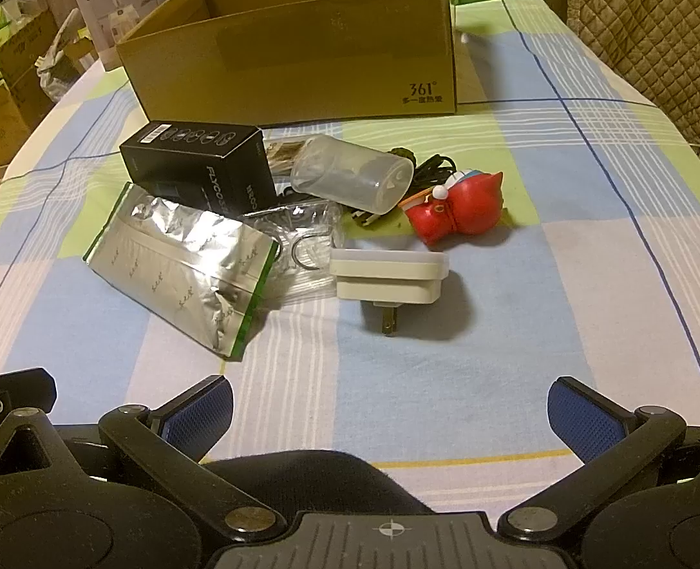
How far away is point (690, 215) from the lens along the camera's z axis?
1.000 ft

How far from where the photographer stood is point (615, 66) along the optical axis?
71.5 cm

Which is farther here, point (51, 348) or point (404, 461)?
point (51, 348)

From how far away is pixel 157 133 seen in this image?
1.188 ft

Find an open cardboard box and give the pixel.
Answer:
(296,39)

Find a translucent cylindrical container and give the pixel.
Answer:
(351, 174)

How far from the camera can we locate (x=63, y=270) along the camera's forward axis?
395 millimetres

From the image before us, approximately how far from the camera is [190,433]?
0.341 feet

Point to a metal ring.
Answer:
(301, 252)

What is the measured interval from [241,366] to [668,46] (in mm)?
889

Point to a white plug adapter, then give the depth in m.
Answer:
(389,275), 0.255 m

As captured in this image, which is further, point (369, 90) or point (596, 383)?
point (369, 90)

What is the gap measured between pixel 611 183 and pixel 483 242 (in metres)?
0.130

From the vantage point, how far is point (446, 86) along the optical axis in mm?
405

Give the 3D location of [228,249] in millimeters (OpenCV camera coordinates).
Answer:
(-78, -22, 301)

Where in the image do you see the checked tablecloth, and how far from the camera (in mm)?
(554, 270), 300 mm

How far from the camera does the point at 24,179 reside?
0.535 m

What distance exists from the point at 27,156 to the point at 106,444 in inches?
27.07

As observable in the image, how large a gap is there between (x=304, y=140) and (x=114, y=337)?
9.17 inches

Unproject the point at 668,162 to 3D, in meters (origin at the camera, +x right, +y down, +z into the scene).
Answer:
(0.280, -0.107, 0.348)

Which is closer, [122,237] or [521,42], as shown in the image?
[122,237]

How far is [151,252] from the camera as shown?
31.9 centimetres
